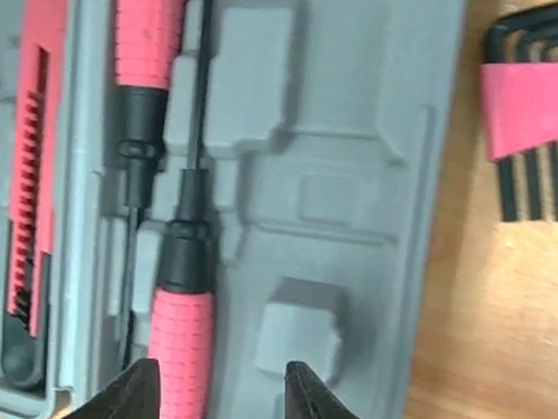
From the grey tool case at (338, 22), is the gripper toward the left or right edge of the image?
left
Does the pink-handled screwdriver at (180, 345) appear to the right of the jaws? True or false?
false
With the pink-handled screwdriver at (180, 345) as the fixed target, is the grey tool case at (338, 22) moved down or up in the image?
down
